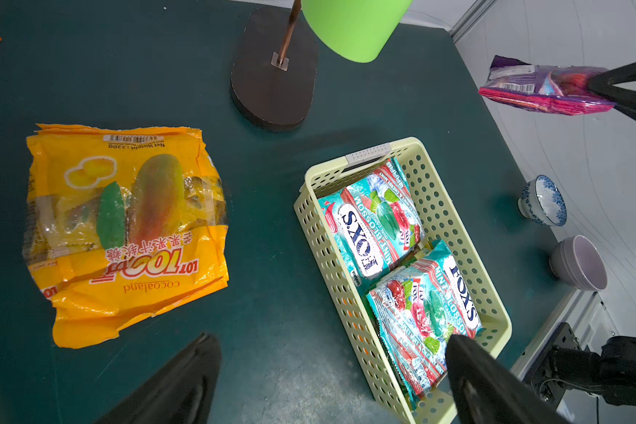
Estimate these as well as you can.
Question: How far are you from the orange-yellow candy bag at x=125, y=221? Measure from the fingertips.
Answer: 22.2cm

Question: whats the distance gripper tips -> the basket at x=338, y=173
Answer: 23.6cm

